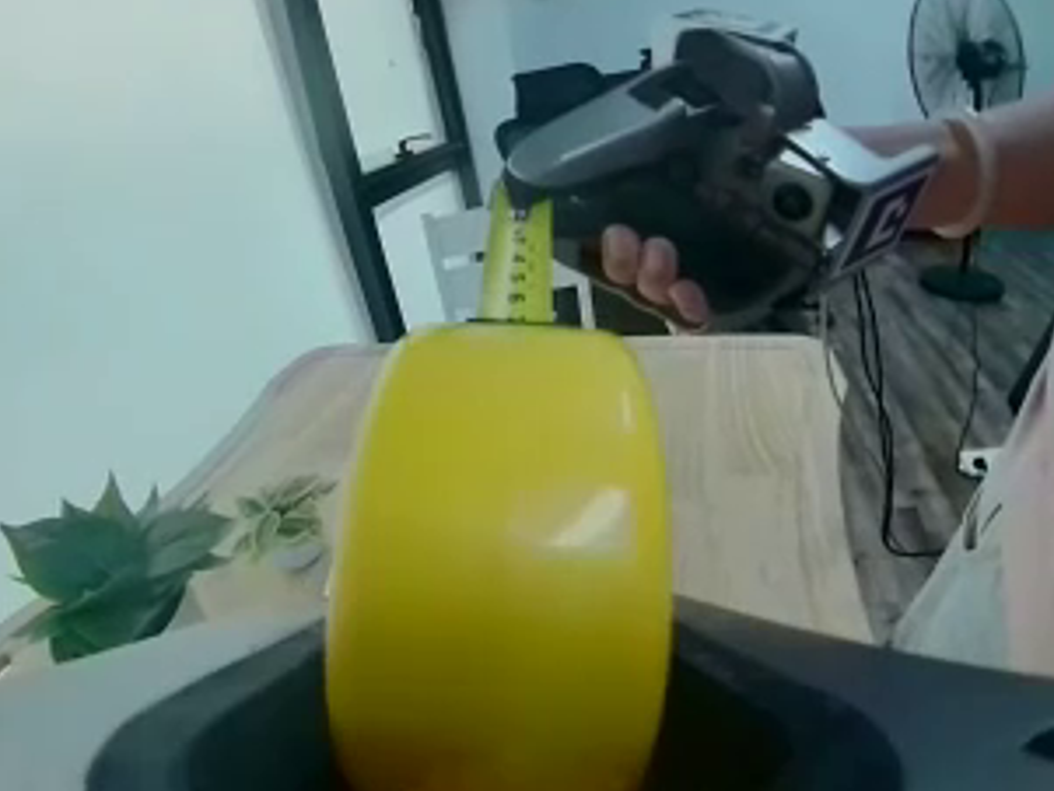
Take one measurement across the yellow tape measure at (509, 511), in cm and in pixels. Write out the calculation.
Actual span ≈ 4.5 cm
Edges: (349, 496), (666, 527)
Span in pixels = sqrt((666 - 349)^2 + (527 - 496)^2) = 319 px
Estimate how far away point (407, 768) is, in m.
0.07
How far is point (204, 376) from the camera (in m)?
1.06
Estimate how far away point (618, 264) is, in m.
0.22
